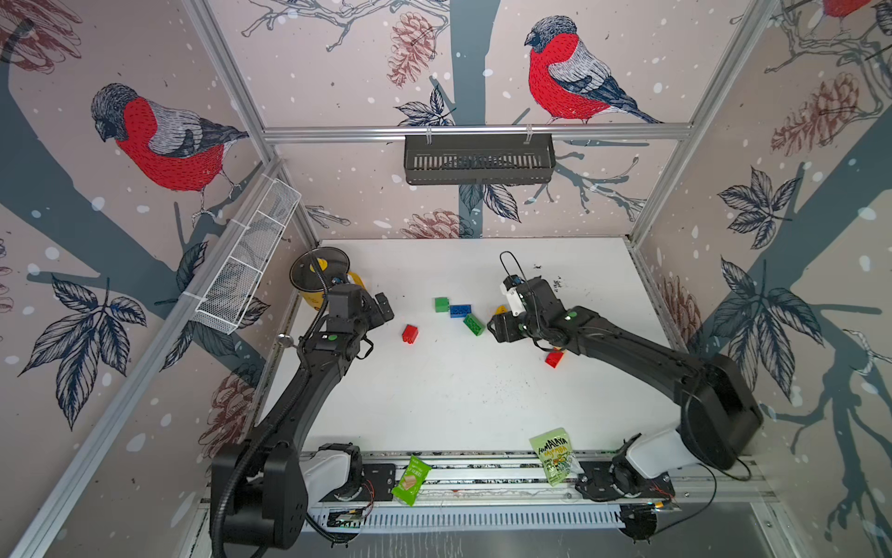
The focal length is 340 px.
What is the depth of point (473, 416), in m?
0.843
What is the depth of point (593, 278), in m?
1.126
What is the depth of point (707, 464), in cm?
46.1
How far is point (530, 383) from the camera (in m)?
0.893
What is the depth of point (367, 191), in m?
1.130
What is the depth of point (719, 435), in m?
0.428
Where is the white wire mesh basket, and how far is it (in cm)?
(259, 240), 92.1 cm
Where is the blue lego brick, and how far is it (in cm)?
(456, 311), 101.5 cm
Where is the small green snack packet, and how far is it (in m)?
(407, 490), 0.726 m
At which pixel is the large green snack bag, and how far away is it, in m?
(554, 447), 0.785 m
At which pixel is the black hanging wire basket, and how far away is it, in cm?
(429, 158), 95.7 cm
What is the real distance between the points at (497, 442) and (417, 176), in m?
0.713
